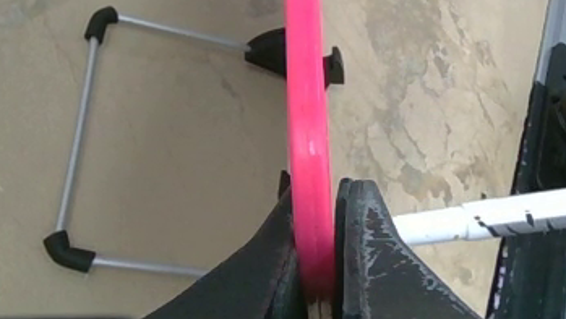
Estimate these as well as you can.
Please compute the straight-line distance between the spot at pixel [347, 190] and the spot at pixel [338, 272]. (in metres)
Approximately 0.040 m.
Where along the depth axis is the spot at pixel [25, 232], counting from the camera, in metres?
Approximately 0.358 m.
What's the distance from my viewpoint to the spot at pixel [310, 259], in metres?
Approximately 0.107 m.
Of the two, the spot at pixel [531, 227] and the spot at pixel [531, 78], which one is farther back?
The spot at pixel [531, 78].
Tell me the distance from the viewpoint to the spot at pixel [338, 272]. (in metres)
Approximately 0.096 m.
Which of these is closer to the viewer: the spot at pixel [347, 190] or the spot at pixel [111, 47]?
The spot at pixel [347, 190].
